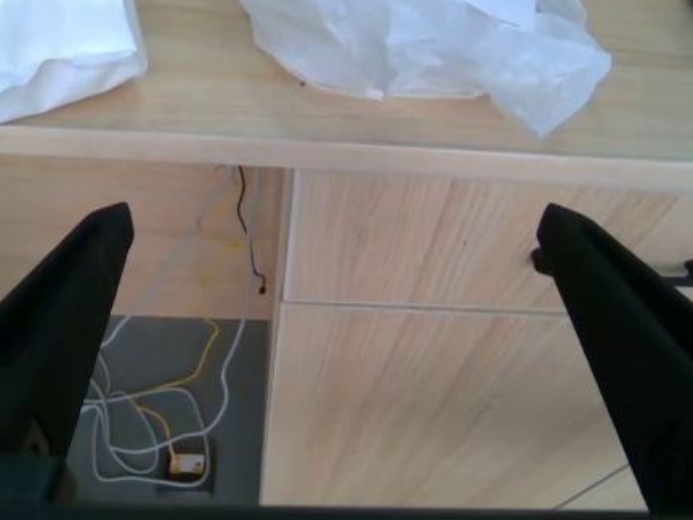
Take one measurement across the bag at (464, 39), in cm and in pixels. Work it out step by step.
Actual size ≈ 18.6 cm
Edge pixels: (255, 39), (591, 39)
Size in pixels = 591 − 255 = 336 px
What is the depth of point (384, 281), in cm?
37.6
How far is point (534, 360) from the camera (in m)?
0.444
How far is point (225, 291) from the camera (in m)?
1.198
